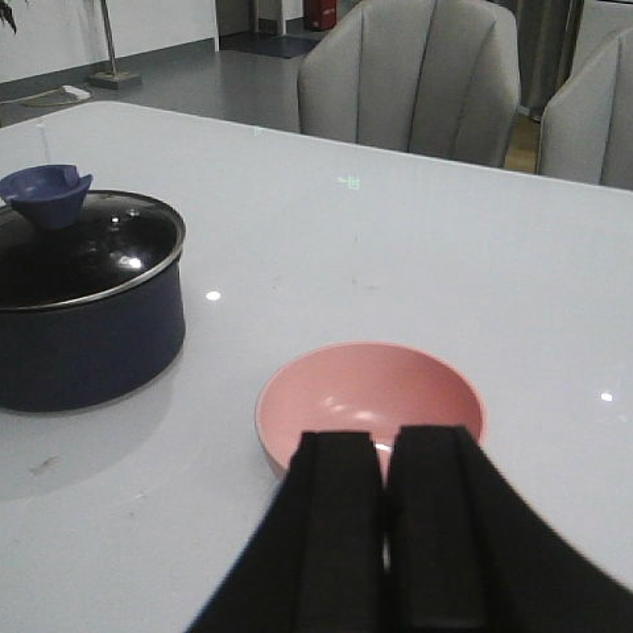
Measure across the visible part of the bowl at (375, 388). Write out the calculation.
Actual size ~ 13.3 cm
Edges: (256, 411), (481, 405)
Apparent size = sqrt((481 - 256)**2 + (411 - 405)**2) = 225 px
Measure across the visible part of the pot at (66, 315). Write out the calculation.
Actual size ~ 12.7 cm
Edges: (67, 226), (67, 408)
Apparent size = 408 - 226 = 182 px
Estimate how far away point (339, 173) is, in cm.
87.6
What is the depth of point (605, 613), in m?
0.067
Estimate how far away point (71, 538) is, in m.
0.363
